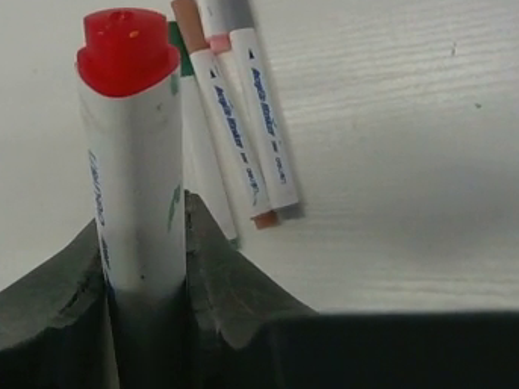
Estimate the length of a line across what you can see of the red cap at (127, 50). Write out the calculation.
Real span ≈ 1.1 cm
Opposite edges: (127, 9), (127, 96)
Span in pixels = 96 - 9 = 87 px
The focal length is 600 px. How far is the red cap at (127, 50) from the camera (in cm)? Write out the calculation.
Distance from the camera = focal length × real span / span in pixels = 600 × 1.1 / 87 = 7.6 cm
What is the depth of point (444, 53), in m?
0.23
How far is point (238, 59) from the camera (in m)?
0.28
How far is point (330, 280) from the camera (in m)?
0.27
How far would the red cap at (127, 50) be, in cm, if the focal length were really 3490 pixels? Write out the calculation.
Distance from the camera = focal length × real span / span in pixels = 3490 × 1.1 / 87 = 44.1 cm
